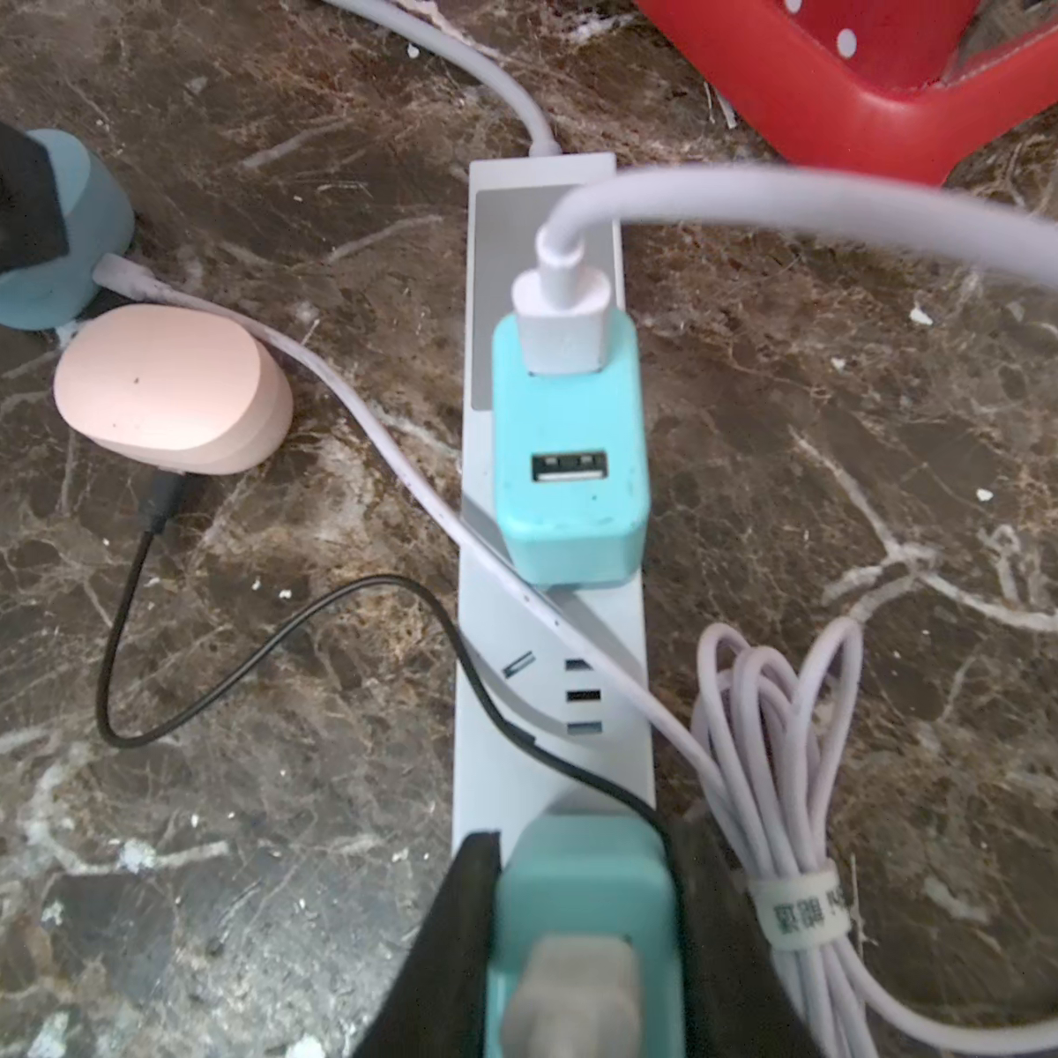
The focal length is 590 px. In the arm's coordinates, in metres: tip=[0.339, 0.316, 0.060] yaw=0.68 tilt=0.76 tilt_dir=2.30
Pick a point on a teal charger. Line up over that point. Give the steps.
Teal charger: pixel (578, 916)
Going straight down, the gripper lands at: (590, 863)
Offset right in the image ≈ -0.001 m
Offset up in the image ≈ -0.003 m
Image right, in the arm's axes = (cos(yaw), sin(yaw)) = (cos(0.68), sin(0.68)) = (0.778, 0.629)
Image up, in the arm's axes = (-sin(yaw), cos(yaw)) = (-0.629, 0.778)
Move = offset right × image right + offset up × image up = -0.001 × (0.778, 0.629) + (-0.003) × (-0.629, 0.778) = (0.001, -0.003) m
Target = tip + move = (0.339, 0.316) + (0.001, -0.003) = (0.340, 0.313) m
Length of the move = √(0.001² + (-0.003)²) = 0.003 m
Lined up before the move (within 0.02 m)? 0.003 < 0.02, so yes
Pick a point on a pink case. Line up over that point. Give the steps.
Pink case: pixel (167, 395)
Going straight down, the gripper lands at: (590, 863)
Offset right in the image ≈ -0.115 m
Offset up in the image ≈ 0.098 m
Image right, in the arm's axes = (cos(yaw), sin(yaw)) = (cos(0.68), sin(0.68)) = (0.778, 0.629)
Image up, in the arm's axes = (-sin(yaw), cos(yaw)) = (-0.629, 0.778)
Move = offset right × image right + offset up × image up = -0.115 × (0.778, 0.629) + 0.098 × (-0.629, 0.778) = (-0.151, 0.004) m
Target = tip + move = (0.339, 0.316) + (-0.151, 0.004) = (0.188, 0.320) m
Length of the move = √((-0.151)² + 0.004²) = 0.151 m
Lined up before the move (within 0.02 m)? 0.151 ≥ 0.02, so no
